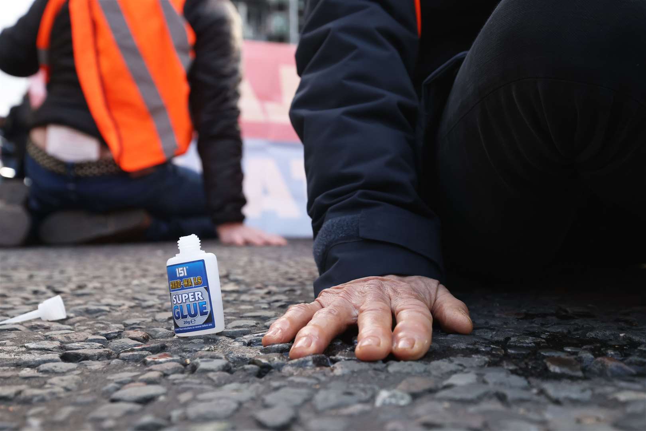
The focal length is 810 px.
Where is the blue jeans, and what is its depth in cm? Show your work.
Pixel: (127, 193)
Edge pixels: (32, 185), (206, 207)
Apparent span = sqrt((206 - 32)^2 + (207 - 185)^2) = 175 px
True span: about 41.8 cm
Distance = focal length * true span / apparent span = 810 * 41.8 / 175 = 193.5 cm
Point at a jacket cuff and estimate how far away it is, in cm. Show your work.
Pixel: (377, 246)
Edge pixels: (314, 253), (439, 239)
Apparent span = sqrt((439 - 314)^2 + (253 - 239)^2) = 126 px
True span: about 11.5 cm
Distance = focal length * true span / apparent span = 810 * 11.5 / 126 = 73.9 cm
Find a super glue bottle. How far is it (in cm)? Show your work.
Pixel: (194, 290)
Edge pixels: (188, 236), (199, 334)
Apparent span = sqrt((199 - 188)^2 + (334 - 236)^2) = 99 px
True span: about 8.8 cm
Distance = focal length * true span / apparent span = 810 * 8.8 / 99 = 72.0 cm
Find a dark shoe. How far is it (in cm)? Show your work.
Pixel: (93, 226)
Edge pixels: (39, 230), (148, 222)
Apparent span = sqrt((148 - 39)^2 + (230 - 222)^2) = 109 px
True span: about 26.1 cm
Distance = focal length * true span / apparent span = 810 * 26.1 / 109 = 194.0 cm
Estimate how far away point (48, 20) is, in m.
1.658
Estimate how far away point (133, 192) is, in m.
1.892
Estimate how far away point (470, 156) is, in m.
0.791
